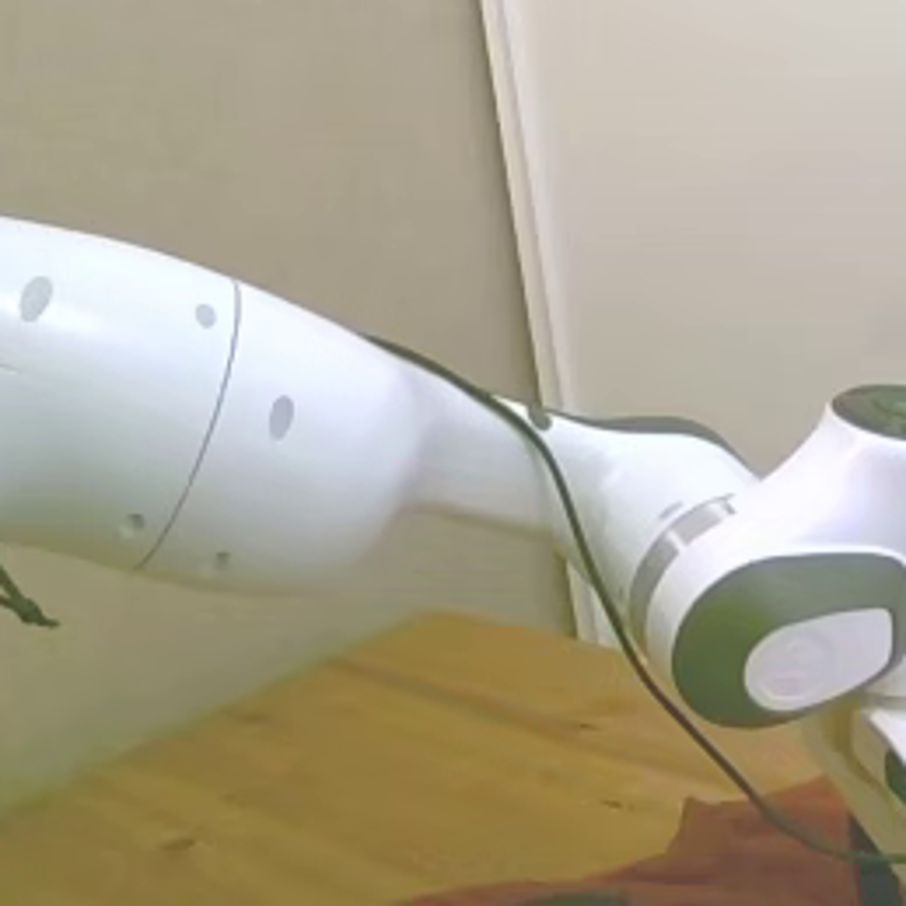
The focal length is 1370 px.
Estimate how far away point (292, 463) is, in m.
0.441
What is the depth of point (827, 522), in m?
0.572
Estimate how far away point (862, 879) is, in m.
0.766
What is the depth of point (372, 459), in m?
0.461
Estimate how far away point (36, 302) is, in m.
0.411
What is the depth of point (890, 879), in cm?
76.3
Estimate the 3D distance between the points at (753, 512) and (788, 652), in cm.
6.1
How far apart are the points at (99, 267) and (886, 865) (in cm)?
53.3
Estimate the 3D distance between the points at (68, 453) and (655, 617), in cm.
25.5
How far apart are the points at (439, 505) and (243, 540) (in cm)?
16.4
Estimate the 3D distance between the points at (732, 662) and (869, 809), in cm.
20.0
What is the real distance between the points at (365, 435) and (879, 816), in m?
0.375
